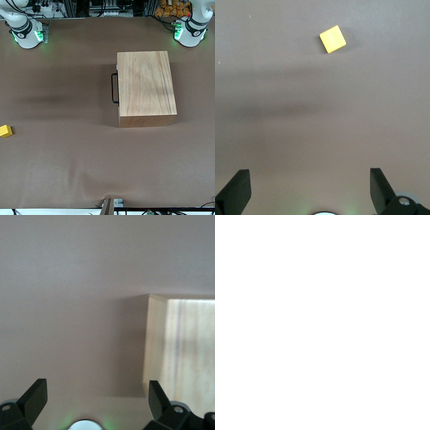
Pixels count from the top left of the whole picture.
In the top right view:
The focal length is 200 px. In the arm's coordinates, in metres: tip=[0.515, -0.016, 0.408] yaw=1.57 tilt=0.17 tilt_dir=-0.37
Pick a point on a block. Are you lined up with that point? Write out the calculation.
Block: pixel (333, 38)
Going straight down, the gripper lands at: (327, 79)
Error right in the image ≈ 0.017 m
Error up in the image ≈ 0.107 m
Image right, in the arm's axes = (cos(yaw), sin(yaw)) = (cos(1.57), sin(1.57)) = (0.001, 1.000)
Image up, in the arm's axes = (-sin(yaw), cos(yaw)) = (-1.000, 0.001)
Move = error right × image right + error up × image up = 0.017 × (0.001, 1.000) + 0.107 × (-1.000, 0.001) = (-0.107, 0.017) m
New position = tip + move = (0.515, -0.016) + (-0.107, 0.017) = (0.408, 0.001) m
Distance to move = √((-0.107)² + 0.017²) = 0.108 m
Lined up (within 0.02 m)? 0.108 ≥ 0.02, so no
